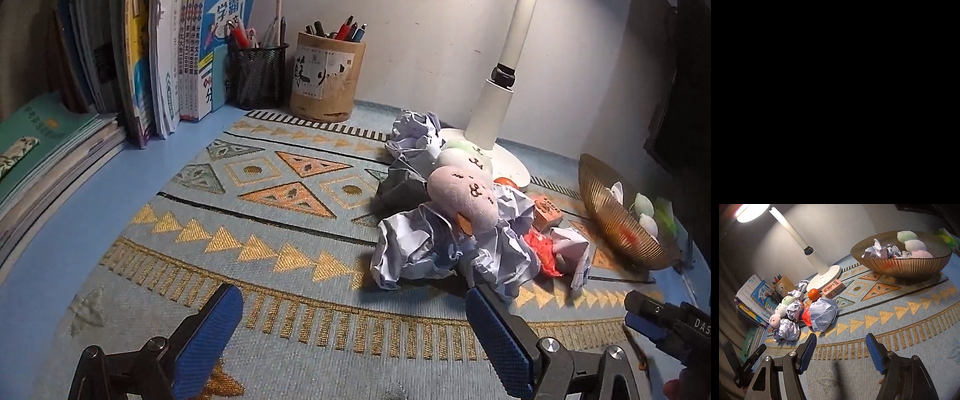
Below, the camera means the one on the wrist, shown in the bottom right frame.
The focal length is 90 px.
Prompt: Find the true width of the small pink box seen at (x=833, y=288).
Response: The real width of the small pink box seen at (x=833, y=288) is roughly 5.7cm.

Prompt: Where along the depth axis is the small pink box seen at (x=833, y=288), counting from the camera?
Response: The small pink box seen at (x=833, y=288) lies at roughly 23.3cm from the camera.

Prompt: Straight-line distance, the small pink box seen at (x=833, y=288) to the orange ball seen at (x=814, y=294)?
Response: The segment joining the small pink box seen at (x=833, y=288) and the orange ball seen at (x=814, y=294) has a length of 6.9cm.

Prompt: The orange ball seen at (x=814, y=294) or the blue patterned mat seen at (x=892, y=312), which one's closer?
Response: Weighing the blue patterned mat seen at (x=892, y=312) against the orange ball seen at (x=814, y=294) for camera distance, the nearer is the blue patterned mat.

